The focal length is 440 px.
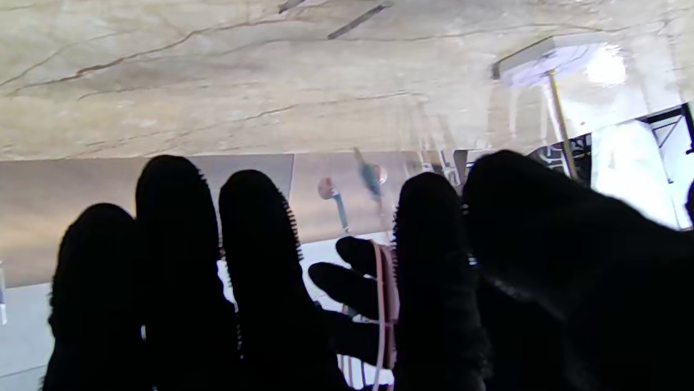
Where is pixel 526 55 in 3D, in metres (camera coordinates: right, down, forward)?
(0.160, -0.125, 0.415)

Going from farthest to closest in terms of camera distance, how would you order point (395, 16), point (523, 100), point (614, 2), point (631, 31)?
point (523, 100) > point (631, 31) > point (614, 2) > point (395, 16)

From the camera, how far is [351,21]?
0.988 feet

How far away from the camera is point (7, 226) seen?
445 mm

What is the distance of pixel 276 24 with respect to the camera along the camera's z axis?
28.6cm

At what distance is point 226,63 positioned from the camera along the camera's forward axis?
0.324 m

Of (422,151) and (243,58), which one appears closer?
(243,58)

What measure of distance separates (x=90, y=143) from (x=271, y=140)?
7.86 inches

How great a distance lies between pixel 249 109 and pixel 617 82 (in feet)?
1.496

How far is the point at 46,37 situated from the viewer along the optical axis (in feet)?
0.805

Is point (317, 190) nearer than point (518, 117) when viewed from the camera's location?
No

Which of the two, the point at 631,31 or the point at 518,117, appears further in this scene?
the point at 518,117

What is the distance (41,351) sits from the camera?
1.439 feet

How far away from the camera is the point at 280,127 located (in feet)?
1.620

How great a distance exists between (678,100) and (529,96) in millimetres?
365

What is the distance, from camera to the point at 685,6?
38.9 cm

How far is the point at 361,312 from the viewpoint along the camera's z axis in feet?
0.805

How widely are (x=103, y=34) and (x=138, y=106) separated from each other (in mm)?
113

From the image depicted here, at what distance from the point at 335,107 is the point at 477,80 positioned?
149 mm

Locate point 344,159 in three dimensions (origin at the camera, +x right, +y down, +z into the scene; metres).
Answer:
(-0.006, -0.058, 0.714)

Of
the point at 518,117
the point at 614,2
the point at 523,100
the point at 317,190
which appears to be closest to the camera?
the point at 614,2

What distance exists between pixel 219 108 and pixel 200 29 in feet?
0.455

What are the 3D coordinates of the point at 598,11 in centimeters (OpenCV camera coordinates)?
(19.5, -14.3, 36.4)
